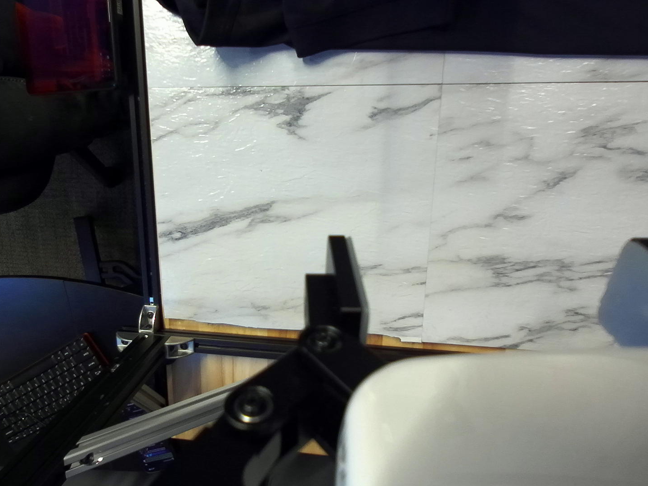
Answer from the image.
<question>is the point at (597, 193) nearer to camera compared to the keyboard at (44, 386)
Yes or no?</question>
<answer>yes</answer>
<question>Can you tell how far the shirt at (404, 23) is from the camera?</question>
<answer>453 mm</answer>
<question>Compute the depth of the point at (535, 398) in camera coordinates.</question>
<answer>75 mm</answer>
<question>depth of the point at (295, 107)</question>
<answer>491 mm</answer>
<question>How far back from the lens is the point at (477, 310)?</question>
<answer>529 mm</answer>
<question>Say how far the point at (584, 22) is from the keyboard at (44, 386).</question>
<answer>945 mm</answer>
